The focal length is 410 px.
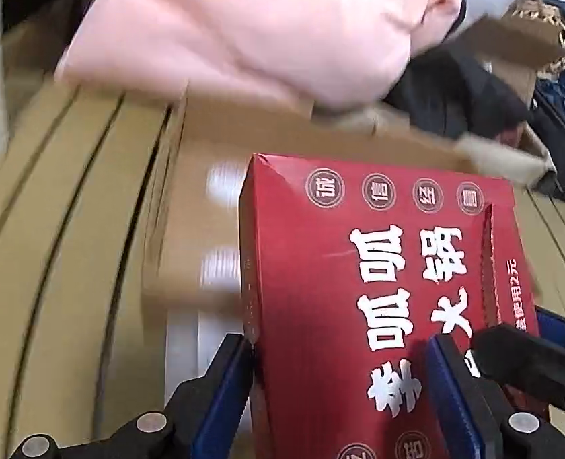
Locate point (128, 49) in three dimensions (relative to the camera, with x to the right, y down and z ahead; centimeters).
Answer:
(-16.0, -17.9, 36.9)

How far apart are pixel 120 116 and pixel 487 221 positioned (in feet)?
1.259

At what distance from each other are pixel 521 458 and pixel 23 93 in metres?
0.520

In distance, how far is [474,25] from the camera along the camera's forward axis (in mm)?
530

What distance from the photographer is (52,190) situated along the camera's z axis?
0.320 m

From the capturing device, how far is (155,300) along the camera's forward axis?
22.2cm

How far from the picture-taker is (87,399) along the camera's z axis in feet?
0.731

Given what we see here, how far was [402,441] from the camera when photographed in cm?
10.7

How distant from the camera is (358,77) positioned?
436 millimetres

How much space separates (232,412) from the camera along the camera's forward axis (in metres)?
0.096

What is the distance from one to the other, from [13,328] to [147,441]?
0.228 meters

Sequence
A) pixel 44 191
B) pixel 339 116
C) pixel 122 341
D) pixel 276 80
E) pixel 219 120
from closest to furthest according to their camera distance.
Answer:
pixel 122 341 < pixel 44 191 < pixel 219 120 < pixel 276 80 < pixel 339 116

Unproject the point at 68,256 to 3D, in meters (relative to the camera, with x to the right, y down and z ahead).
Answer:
(-0.163, 0.020, 0.284)

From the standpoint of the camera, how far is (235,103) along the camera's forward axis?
36.0 cm

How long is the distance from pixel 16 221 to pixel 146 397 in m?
0.179

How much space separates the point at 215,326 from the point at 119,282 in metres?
0.095

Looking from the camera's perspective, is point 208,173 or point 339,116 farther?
point 339,116

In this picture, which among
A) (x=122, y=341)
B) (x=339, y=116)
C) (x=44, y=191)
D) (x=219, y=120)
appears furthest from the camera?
(x=339, y=116)

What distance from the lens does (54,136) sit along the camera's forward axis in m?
0.361

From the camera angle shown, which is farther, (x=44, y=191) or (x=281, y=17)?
(x=281, y=17)

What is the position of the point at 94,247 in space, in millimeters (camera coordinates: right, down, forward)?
(-146, 13, 298)

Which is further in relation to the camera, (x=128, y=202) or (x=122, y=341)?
(x=128, y=202)

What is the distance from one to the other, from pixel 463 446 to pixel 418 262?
0.218 ft
